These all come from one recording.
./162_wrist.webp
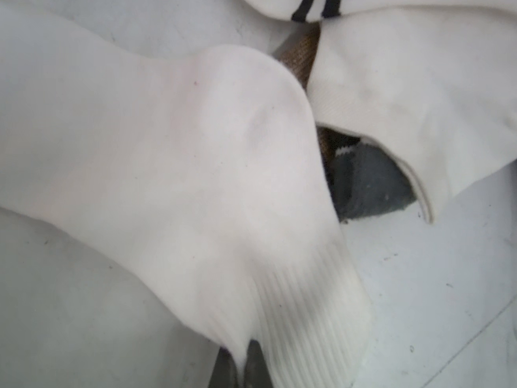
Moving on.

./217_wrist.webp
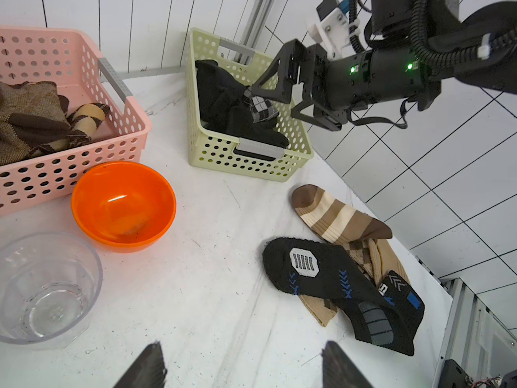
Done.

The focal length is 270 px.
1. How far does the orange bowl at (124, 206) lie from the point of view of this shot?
about 32.7cm
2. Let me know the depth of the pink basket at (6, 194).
about 25.2cm
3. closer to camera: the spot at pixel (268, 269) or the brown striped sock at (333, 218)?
the spot at pixel (268, 269)
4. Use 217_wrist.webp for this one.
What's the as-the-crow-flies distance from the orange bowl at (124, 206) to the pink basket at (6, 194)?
about 11.8cm
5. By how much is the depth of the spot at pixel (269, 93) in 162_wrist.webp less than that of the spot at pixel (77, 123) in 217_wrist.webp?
21.5cm
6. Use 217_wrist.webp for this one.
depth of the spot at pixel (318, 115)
about 38.0cm
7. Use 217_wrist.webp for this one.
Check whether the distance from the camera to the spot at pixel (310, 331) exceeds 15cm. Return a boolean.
true
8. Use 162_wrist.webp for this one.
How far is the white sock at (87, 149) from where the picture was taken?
about 9.7cm
